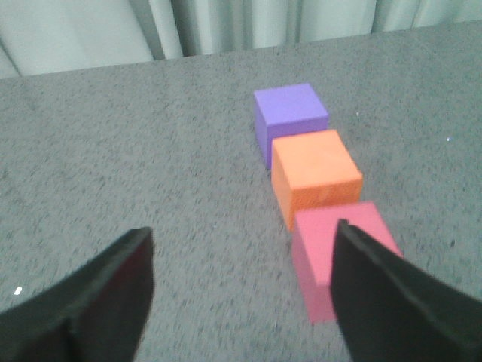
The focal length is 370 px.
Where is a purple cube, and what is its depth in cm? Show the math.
Pixel: (291, 109)
Edges: (256, 133), (316, 95)
Span in pixels = sqrt((316 - 256)**2 + (133 - 95)**2) = 71 px
True span ~ 7.4 cm
Distance = focal length * true span / span in pixels = 370 * 7.4 / 71 = 38.6 cm
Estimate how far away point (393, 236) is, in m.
0.319
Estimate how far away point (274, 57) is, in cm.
56.1
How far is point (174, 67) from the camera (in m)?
0.555
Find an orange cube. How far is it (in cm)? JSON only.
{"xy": [315, 173], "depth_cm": 29.7}
